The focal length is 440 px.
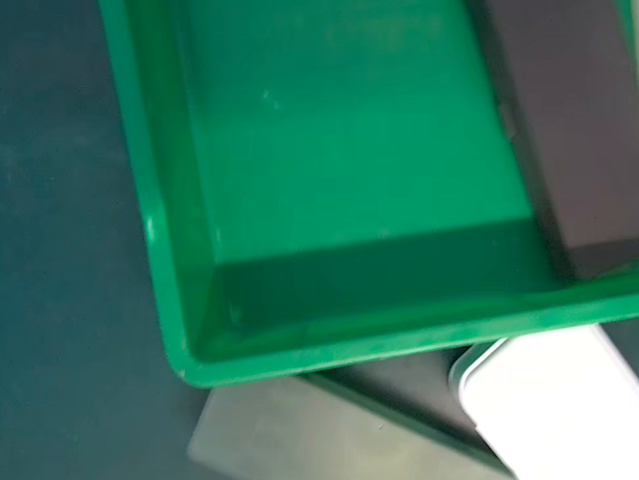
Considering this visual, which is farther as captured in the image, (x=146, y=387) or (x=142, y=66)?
(x=146, y=387)

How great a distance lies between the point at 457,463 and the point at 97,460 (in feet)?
0.72

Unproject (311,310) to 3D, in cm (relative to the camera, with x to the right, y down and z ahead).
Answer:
(-0.4, 4.2, 26.5)

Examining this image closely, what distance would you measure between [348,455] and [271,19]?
23.6 centimetres

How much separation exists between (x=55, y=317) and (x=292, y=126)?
17.4cm

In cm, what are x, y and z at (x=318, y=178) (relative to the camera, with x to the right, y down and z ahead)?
(0.1, -3.2, 26.4)

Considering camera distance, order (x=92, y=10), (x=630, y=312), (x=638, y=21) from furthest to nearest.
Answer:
(x=92, y=10) > (x=638, y=21) > (x=630, y=312)

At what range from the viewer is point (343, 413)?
0.802 feet

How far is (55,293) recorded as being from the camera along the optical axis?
274 millimetres

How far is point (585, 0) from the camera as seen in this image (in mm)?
228

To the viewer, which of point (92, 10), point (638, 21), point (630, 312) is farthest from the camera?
point (92, 10)

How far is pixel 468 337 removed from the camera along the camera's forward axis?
0.21 m

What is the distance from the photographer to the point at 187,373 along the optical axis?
0.695 ft

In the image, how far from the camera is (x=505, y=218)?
0.26m

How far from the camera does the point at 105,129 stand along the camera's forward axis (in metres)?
0.27

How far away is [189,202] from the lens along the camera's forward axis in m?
0.24

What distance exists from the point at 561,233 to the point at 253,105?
18.7 centimetres

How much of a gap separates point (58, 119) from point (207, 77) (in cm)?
8.6

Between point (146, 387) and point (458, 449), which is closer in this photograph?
point (458, 449)

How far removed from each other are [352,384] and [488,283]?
0.340 ft

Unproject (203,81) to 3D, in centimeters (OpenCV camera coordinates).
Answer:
(-6.3, -8.0, 26.7)

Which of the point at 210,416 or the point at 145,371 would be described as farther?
the point at 145,371

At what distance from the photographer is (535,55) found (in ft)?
0.76
